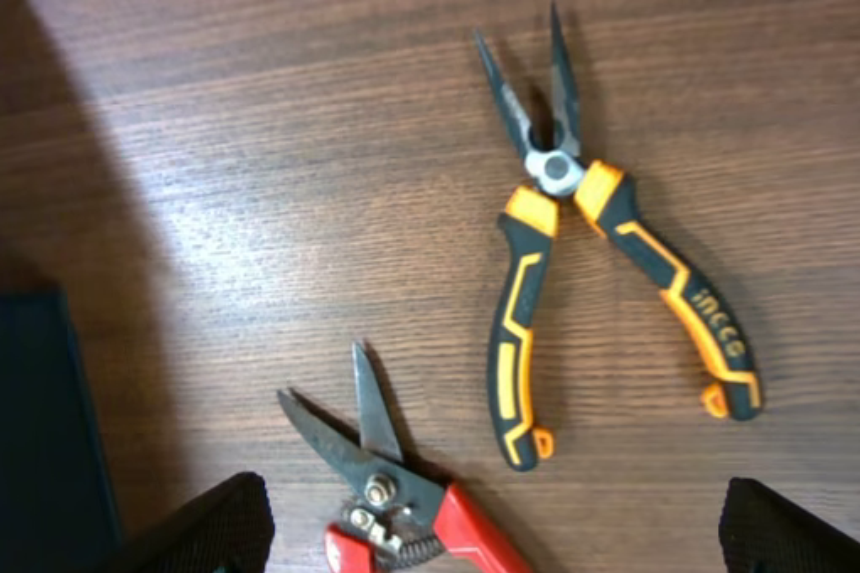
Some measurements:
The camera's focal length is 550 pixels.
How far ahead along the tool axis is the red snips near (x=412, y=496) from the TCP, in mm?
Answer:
Along the gripper's pointing direction, the red snips near (x=412, y=496) lies ahead of the fingertips by 93 mm.
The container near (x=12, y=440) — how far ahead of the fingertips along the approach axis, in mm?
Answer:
Only counting the approach direction, the container near (x=12, y=440) is forward of the fingertip plane by 101 mm.
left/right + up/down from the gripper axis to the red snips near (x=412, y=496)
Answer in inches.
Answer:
To line the gripper up with the red snips near (x=412, y=496) in its own frame, it should move 1.4 in left and 3.5 in down.
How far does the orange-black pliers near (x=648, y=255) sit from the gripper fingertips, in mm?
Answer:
Straight-line range from the fingertips to the orange-black pliers near (x=648, y=255): 114 mm.
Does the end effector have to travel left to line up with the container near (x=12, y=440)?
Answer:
Yes
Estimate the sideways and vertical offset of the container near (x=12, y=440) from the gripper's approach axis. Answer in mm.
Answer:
To center the container near (x=12, y=440) on the tool axis, the gripper moves 195 mm left and 70 mm down.
